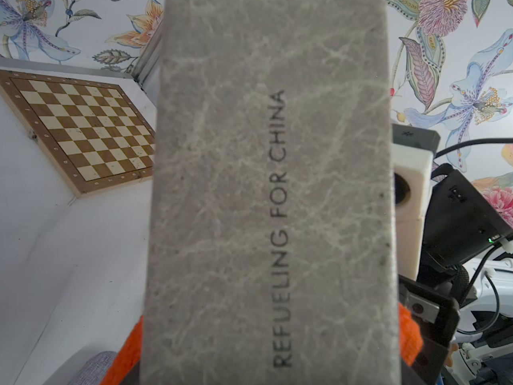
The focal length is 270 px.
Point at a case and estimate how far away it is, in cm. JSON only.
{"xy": [265, 171], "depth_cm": 6.8}
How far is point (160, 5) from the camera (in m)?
0.669
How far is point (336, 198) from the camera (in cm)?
6.8
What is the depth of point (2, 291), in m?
0.295
